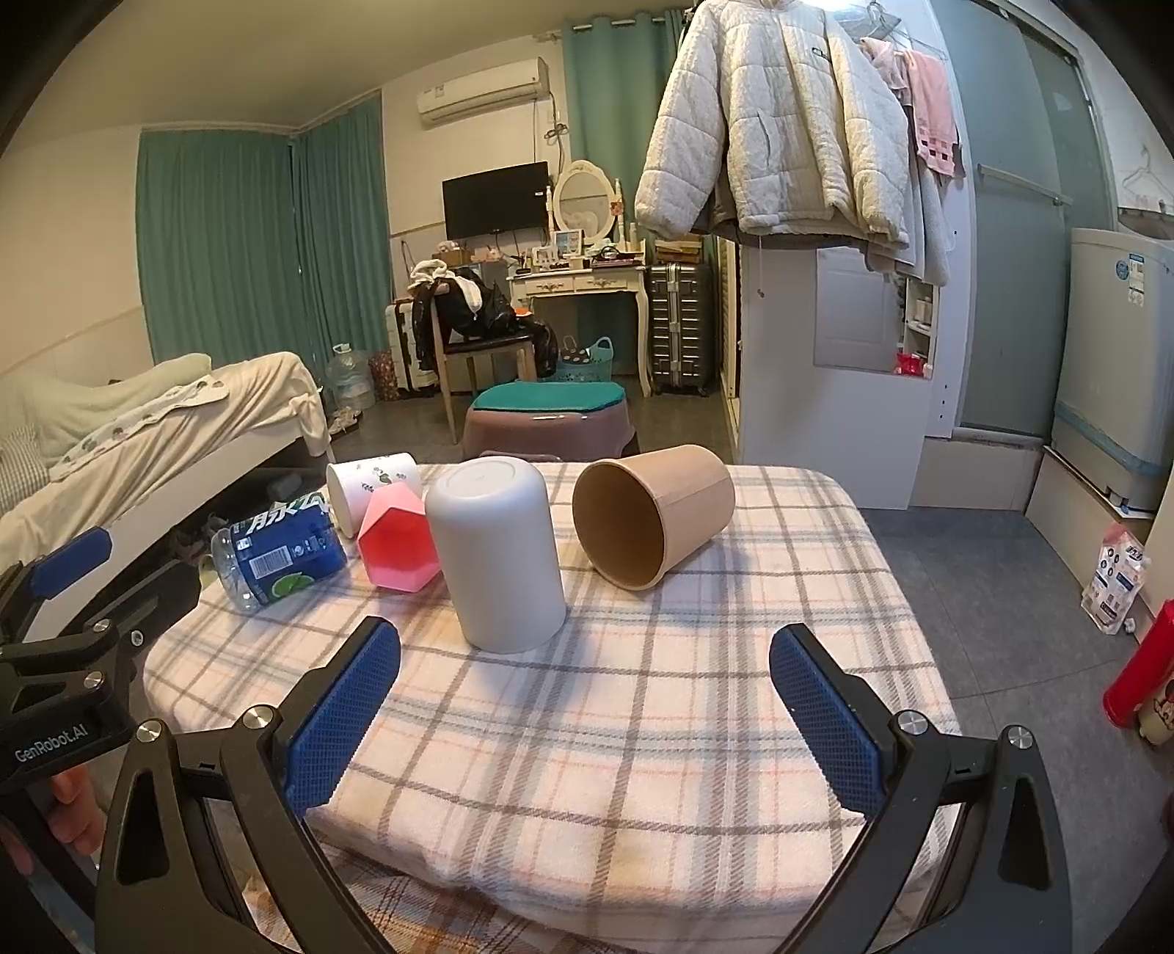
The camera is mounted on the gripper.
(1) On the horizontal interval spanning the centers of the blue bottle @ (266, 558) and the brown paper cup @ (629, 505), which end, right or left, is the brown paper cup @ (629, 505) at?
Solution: Right.
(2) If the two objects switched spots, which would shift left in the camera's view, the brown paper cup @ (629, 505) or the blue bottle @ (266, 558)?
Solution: The brown paper cup.
